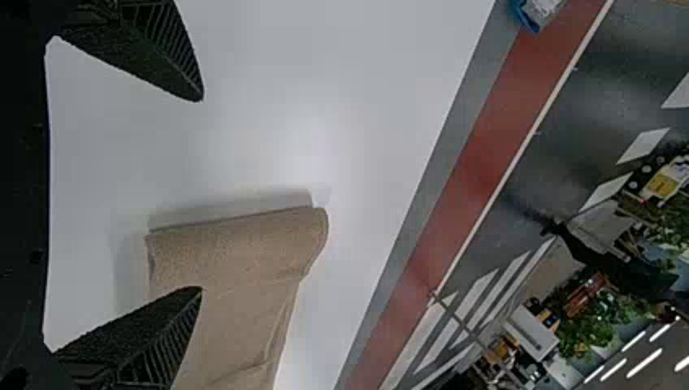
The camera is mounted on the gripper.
Q1. Give me the range from the camera to pixel [590, 197].
(A) 556.5 cm (B) 338.5 cm
A1. (A) 556.5 cm

Q2. I want to know how far pixel [579, 109] is from the camera.
(A) 305.9 cm (B) 846.5 cm (C) 429.5 cm (D) 602.9 cm
A2. (A) 305.9 cm

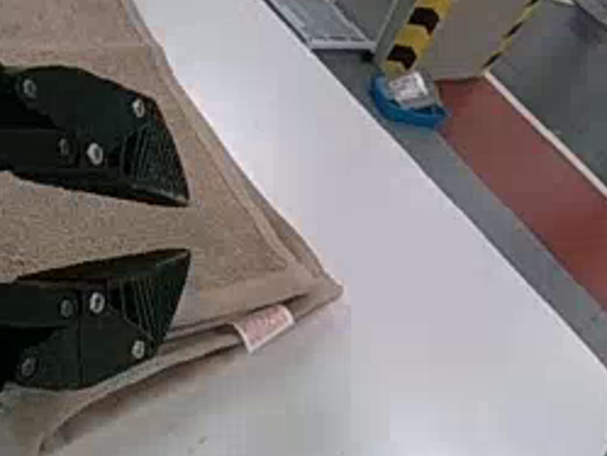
Q3. Give me the range from the camera to pixel [518, 427].
(A) 62.8 cm (B) 14.0 cm (C) 29.6 cm
A3. (C) 29.6 cm

Q4. I want to know how far pixel [574, 232] is from the camera.
(A) 349.4 cm (B) 212.5 cm
A4. (B) 212.5 cm

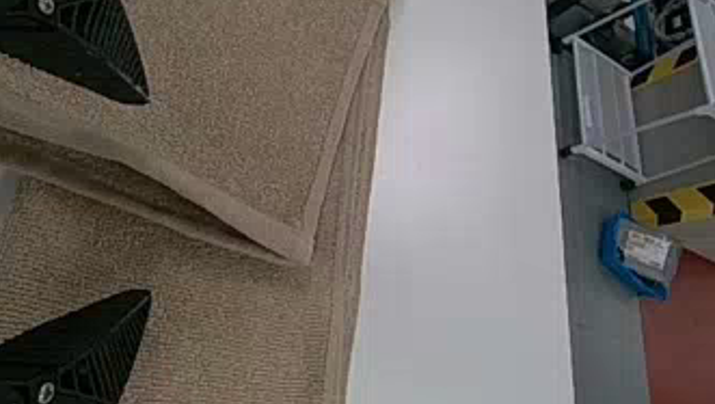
Q5. Give me the range from the camera to pixel [666, 24].
(A) 219.0 cm (B) 402.2 cm
A5. (A) 219.0 cm

Q6. I want to know how far pixel [519, 394] is from the camera.
(A) 50.6 cm (B) 30.9 cm
A6. (B) 30.9 cm

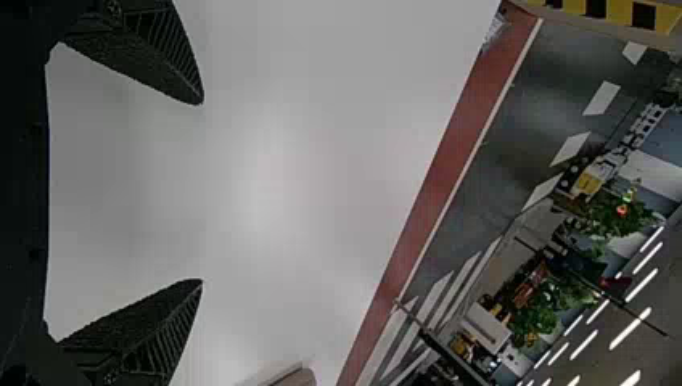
Q7. Give me the range from the camera to pixel [523, 201].
(A) 1194.4 cm (B) 575.4 cm
A7. (B) 575.4 cm

Q8. I want to know how far pixel [531, 198] is from the camera.
(A) 611.4 cm (B) 1025.3 cm
A8. (A) 611.4 cm

